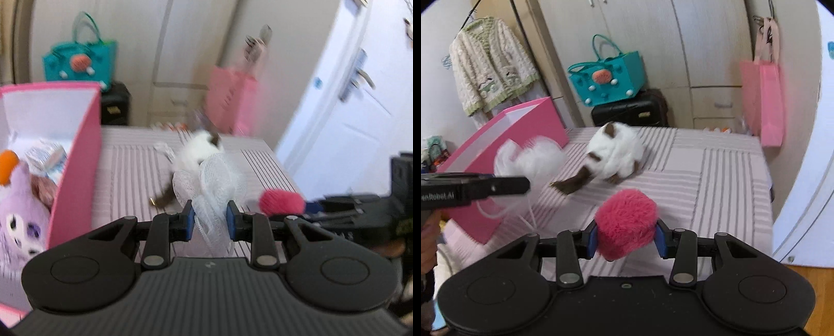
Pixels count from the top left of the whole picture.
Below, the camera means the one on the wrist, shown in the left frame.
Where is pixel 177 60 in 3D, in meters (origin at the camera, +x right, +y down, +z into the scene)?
(-0.171, -0.529, 0.925)

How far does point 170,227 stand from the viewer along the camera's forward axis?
102mm

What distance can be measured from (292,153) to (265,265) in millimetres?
703

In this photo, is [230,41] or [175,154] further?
[230,41]

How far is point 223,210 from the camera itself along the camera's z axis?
5.67 inches

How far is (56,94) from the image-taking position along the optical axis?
0.691 ft

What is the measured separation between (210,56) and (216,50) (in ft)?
0.173

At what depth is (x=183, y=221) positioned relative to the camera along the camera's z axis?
0.110 meters

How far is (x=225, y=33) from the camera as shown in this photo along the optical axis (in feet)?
2.990

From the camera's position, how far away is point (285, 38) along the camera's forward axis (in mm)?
569

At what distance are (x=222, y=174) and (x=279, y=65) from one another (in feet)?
2.081

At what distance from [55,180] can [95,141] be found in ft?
0.259

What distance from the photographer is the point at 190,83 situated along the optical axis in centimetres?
105.7

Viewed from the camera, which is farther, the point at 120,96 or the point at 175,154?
the point at 120,96

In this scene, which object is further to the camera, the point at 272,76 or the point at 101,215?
the point at 272,76

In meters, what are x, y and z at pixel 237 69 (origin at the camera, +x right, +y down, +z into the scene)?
(0.130, -0.414, 0.809)

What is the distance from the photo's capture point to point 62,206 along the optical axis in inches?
3.90
